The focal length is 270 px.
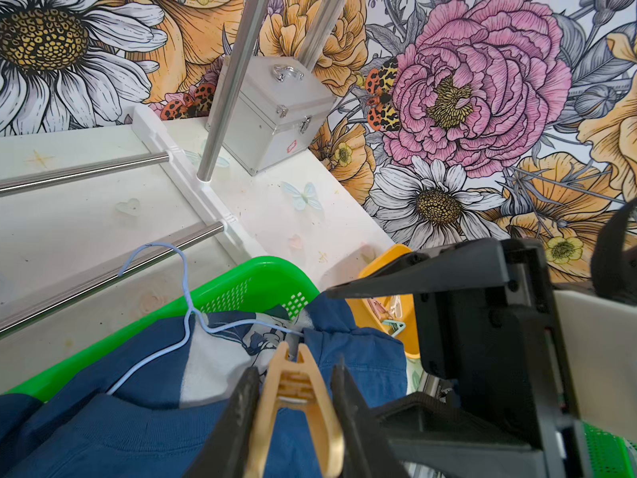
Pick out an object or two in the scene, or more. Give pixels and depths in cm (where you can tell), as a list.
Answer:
- yellow tray [383,264]
- peach clothespin [296,396]: 9.0 cm
- navy t-shirt [97,439]: 17.1 cm
- pale blue wire hanger [188,315]

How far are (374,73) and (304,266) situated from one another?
496 millimetres

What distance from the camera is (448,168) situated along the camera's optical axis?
2.197 feet

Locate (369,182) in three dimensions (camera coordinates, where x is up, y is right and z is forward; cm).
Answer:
(15.6, 14.5, 79.0)

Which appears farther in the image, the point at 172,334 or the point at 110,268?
the point at 110,268

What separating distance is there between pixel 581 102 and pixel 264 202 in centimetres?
61.5

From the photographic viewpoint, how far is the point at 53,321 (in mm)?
282

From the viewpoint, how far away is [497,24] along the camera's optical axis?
53.4 cm

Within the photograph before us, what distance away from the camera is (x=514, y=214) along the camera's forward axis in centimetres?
63.3

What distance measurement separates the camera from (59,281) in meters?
0.304

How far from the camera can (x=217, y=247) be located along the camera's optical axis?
447mm

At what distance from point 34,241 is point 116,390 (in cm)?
25.5

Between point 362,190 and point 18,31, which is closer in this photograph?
point 18,31

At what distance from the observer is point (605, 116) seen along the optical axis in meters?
0.510

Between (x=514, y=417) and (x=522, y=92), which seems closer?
(x=514, y=417)

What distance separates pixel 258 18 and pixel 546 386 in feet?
1.202

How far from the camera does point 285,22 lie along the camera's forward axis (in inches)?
24.10

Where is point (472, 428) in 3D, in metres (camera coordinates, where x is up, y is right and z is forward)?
(-0.075, 0.065, 0.122)
